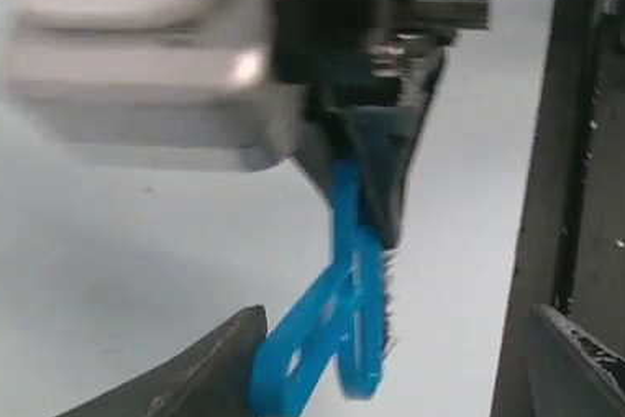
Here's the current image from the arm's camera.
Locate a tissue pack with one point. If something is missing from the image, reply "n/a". n/a
Find the blue brush and give the pixel. If something is missing from the image, reply "n/a". <340, 307>
